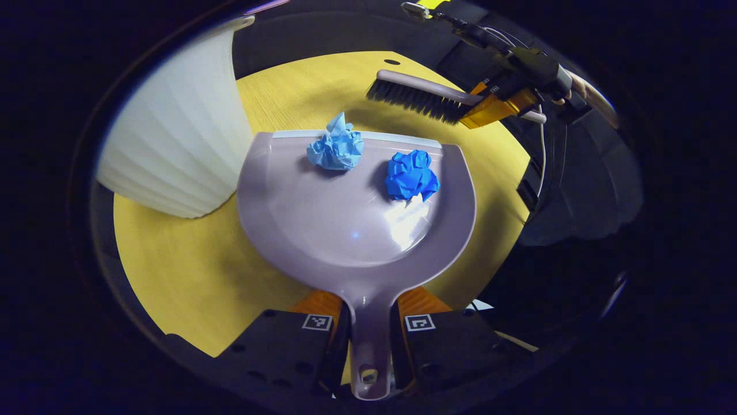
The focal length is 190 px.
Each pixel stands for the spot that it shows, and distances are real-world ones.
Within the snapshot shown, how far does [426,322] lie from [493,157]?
34.9cm

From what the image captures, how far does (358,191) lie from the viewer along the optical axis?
0.16 metres

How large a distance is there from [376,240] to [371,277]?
1.51 inches

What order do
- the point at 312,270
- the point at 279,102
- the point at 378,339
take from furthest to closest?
the point at 279,102, the point at 312,270, the point at 378,339

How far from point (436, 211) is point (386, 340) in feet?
0.43

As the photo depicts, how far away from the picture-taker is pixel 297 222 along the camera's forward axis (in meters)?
0.15

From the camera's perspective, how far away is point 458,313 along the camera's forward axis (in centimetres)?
7.2

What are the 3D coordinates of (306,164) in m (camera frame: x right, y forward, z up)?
(-0.057, 0.159, 0.049)

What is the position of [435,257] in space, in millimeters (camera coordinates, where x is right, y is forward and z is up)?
(54, 136, -42)

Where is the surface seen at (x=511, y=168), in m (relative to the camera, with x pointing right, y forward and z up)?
(0.290, 0.281, 0.099)

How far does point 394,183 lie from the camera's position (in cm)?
15.6

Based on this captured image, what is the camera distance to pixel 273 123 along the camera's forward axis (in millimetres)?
228

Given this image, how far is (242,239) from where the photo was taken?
6.90 inches

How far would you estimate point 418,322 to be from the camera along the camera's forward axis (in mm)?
70

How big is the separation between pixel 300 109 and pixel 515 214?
1.368 ft

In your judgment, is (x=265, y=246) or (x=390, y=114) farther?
(x=390, y=114)

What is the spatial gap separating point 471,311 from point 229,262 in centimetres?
23.6

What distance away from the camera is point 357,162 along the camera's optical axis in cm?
16.1

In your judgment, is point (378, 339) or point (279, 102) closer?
point (378, 339)

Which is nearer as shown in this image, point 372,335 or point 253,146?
point 372,335

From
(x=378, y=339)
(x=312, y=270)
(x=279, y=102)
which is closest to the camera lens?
(x=378, y=339)

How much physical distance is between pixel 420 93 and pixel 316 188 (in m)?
0.17

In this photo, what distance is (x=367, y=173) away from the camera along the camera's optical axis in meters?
0.16
